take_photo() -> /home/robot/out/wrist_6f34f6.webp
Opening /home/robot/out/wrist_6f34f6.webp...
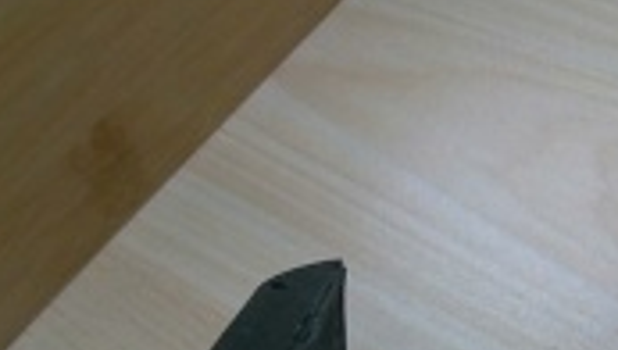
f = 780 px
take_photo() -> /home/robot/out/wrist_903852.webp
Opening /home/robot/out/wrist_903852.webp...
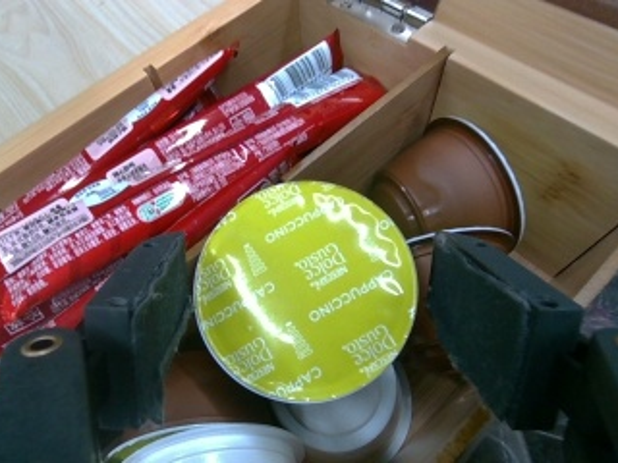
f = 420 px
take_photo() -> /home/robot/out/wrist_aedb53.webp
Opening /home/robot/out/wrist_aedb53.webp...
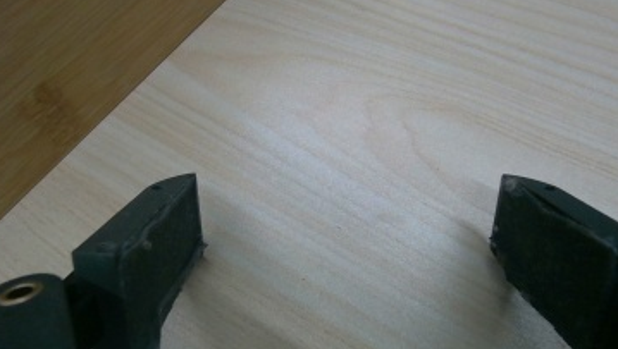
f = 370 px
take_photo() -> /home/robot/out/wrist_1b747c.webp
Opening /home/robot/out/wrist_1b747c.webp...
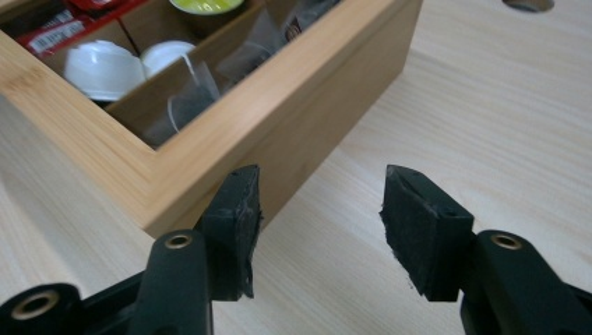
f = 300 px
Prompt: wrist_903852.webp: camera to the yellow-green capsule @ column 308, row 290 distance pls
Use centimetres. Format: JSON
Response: {"value_cm": 9.8}

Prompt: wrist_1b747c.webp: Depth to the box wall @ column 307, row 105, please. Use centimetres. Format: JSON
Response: {"value_cm": 15.4}

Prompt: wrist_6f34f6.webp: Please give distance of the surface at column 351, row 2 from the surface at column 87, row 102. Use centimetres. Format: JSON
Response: {"value_cm": 7.4}

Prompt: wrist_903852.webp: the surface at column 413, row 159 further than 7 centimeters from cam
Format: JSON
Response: {"value": true}

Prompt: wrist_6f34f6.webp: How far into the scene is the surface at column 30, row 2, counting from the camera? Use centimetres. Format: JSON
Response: {"value_cm": 12.8}

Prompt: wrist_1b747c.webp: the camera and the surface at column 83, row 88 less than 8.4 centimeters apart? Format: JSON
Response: {"value": false}

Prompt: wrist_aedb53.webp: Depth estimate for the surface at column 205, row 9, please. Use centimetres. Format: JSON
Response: {"value_cm": 14.4}

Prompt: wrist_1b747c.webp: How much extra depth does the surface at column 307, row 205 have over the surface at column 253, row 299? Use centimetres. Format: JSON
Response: {"value_cm": 2.9}

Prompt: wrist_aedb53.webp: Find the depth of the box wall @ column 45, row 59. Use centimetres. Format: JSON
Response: {"value_cm": 9.8}

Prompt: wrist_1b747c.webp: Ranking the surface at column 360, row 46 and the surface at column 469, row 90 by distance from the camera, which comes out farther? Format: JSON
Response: {"value": "surface at column 469, row 90"}

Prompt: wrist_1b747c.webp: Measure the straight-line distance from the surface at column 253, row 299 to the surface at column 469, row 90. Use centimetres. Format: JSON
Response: {"value_cm": 23.2}

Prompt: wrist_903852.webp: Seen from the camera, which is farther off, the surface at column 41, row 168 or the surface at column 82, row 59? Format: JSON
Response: {"value": "surface at column 82, row 59"}

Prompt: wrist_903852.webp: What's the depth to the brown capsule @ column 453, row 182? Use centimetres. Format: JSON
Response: {"value_cm": 13.4}

